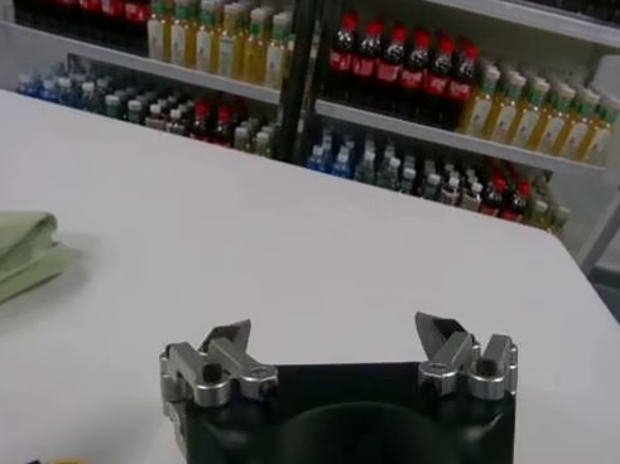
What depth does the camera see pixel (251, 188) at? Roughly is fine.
~0.53 meters.
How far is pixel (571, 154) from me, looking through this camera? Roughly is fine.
~1.21 meters.
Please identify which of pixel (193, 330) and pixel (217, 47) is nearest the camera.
Pixel (193, 330).
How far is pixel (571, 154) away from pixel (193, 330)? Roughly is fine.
~1.28 meters.
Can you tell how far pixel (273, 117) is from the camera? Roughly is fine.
~1.50 meters.
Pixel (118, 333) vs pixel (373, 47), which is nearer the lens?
Pixel (118, 333).
